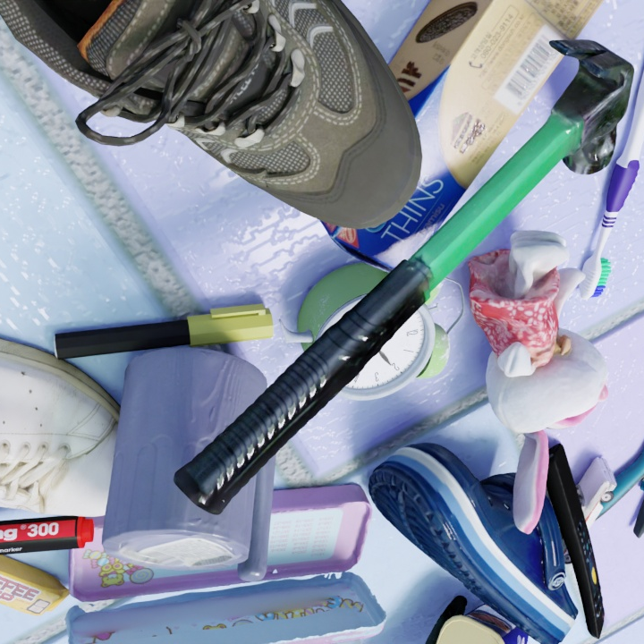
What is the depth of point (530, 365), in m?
0.50
